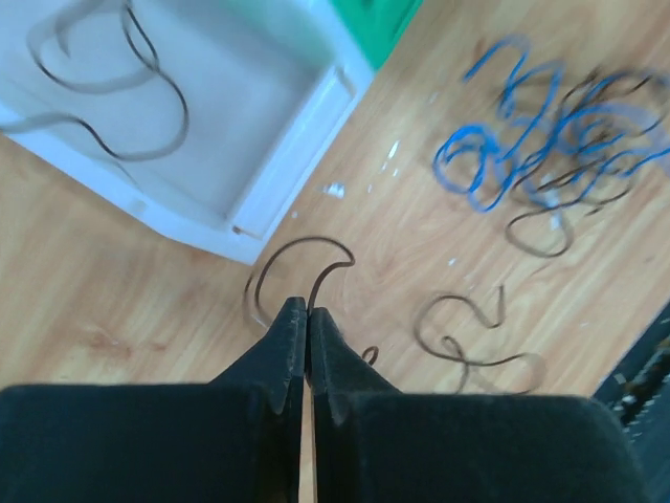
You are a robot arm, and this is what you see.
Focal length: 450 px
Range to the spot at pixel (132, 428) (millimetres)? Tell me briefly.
The estimated depth of the spot at pixel (132, 428) from the camera is 32 millimetres.
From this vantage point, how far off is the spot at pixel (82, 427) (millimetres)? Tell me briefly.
The distance between the lens and the spot at pixel (82, 427) is 31 millimetres.
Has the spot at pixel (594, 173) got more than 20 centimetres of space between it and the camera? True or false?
True.
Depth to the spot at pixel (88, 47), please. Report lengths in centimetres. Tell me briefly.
The camera sees the spot at pixel (88, 47) at a depth of 24.0 centimetres.
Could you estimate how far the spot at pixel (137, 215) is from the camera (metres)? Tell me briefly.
The spot at pixel (137, 215) is at a depth of 0.184 metres.
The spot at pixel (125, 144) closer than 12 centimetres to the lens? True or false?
False.
